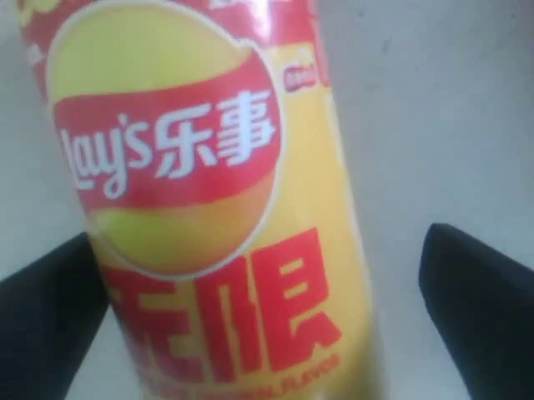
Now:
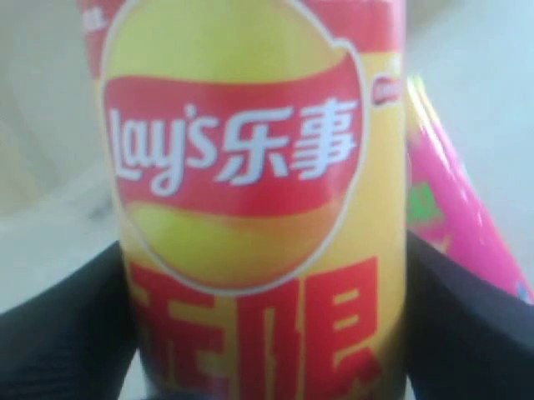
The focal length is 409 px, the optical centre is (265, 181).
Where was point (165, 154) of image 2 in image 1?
moved
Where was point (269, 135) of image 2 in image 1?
moved
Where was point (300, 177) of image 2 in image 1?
moved
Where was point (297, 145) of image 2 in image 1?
moved
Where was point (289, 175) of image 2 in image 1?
moved
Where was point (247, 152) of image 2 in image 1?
moved
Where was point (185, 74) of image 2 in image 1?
moved
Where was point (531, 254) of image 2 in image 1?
out of view
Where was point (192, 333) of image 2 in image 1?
moved
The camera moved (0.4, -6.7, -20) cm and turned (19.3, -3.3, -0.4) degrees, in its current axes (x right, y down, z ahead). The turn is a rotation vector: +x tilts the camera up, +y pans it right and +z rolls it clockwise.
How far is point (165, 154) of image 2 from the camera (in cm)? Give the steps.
In image 1: it moved, so can't triangulate
Depth ≈ 7.0 cm
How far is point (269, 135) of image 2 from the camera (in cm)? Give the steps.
In image 1: it moved, so can't triangulate
Depth ≈ 6.8 cm
